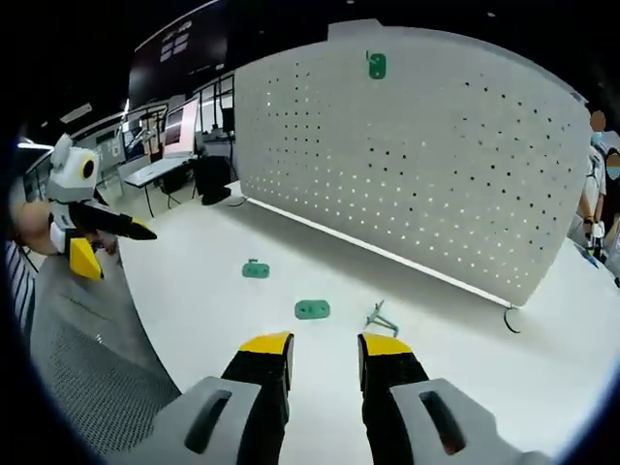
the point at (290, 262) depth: 0.339 m
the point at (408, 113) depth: 0.227 m
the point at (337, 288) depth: 0.293 m
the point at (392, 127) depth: 0.250 m
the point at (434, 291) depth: 0.286 m
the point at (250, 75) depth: 0.339 m
